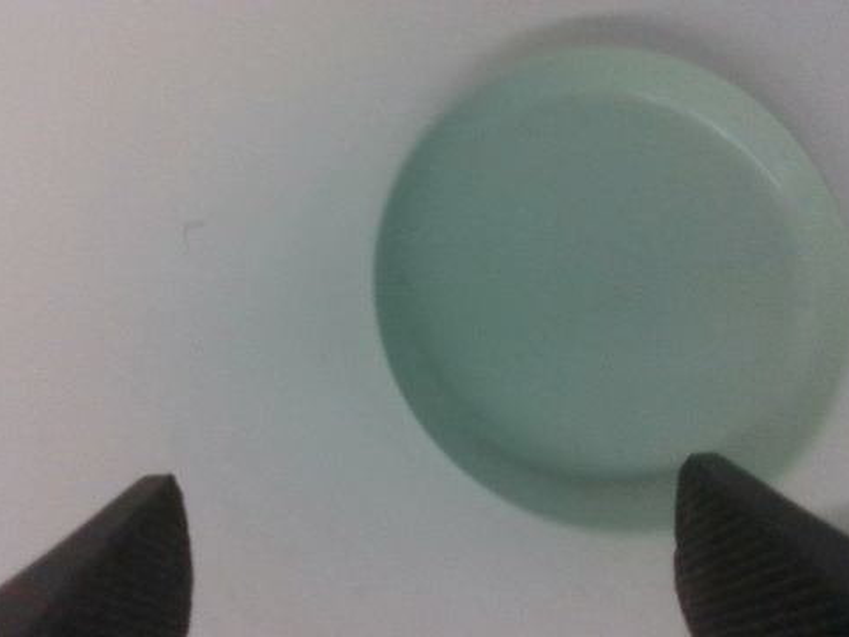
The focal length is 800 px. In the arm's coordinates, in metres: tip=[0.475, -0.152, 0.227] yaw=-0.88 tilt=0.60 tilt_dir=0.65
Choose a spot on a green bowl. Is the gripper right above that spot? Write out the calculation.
Green bowl: at (618, 273)
Spot straight below the gripper: (424, 502)
Offset right in the image: about 0.082 m
Offset up in the image: about 0.089 m
Image right, in the arm's axes = (cos(yaw), sin(yaw)) = (cos(-0.88), sin(-0.88)) = (0.637, -0.771)
Image up, in the arm's axes = (-sin(yaw), cos(yaw)) = (0.771, 0.637)
Move = offset right * image right + offset up * image up = 0.082 * (0.637, -0.771) + 0.089 * (0.771, 0.637) = (0.121, -0.007) m
New position = tip + move = (0.475, -0.152) + (0.121, -0.007) = (0.596, -0.159) m
Length of the move = sqrt(0.121^2 + (-0.007)^2) = 0.121 m
Lined up (within 0.02 m)? 0.121 >= 0.02, so no
